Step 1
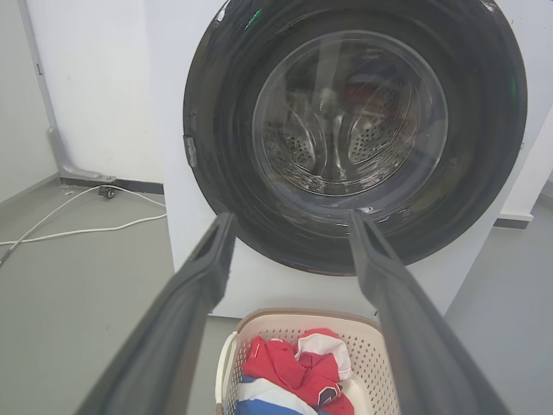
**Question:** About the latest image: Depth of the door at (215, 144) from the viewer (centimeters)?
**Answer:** 43.7 centimetres.

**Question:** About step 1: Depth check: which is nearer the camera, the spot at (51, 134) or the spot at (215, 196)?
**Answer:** The spot at (215, 196).

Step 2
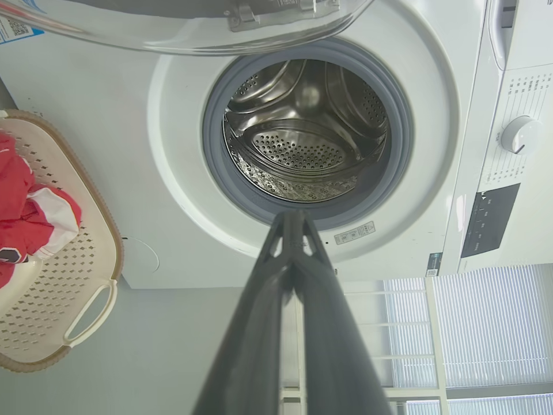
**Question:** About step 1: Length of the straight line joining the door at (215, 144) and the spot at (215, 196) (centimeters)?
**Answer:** 8.9 centimetres.

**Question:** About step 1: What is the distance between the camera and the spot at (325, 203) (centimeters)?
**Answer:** 53.7 centimetres.

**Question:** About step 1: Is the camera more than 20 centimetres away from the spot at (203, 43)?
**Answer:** Yes.

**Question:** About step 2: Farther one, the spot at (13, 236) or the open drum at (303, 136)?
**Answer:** The open drum at (303, 136).

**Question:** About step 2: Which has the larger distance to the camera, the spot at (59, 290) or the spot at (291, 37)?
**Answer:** The spot at (59, 290).

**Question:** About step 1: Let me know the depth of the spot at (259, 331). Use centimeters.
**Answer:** 55.5 centimetres.

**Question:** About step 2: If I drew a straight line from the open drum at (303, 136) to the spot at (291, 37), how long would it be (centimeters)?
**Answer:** 45.5 centimetres.

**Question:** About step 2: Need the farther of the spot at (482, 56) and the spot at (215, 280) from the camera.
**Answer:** The spot at (215, 280).

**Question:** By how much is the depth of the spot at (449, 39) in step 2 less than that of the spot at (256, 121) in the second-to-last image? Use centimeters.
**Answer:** 12.3 centimetres.

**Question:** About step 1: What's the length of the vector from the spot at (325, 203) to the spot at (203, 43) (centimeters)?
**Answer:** 32.7 centimetres.

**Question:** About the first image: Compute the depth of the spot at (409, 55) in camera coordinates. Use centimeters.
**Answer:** 36.1 centimetres.

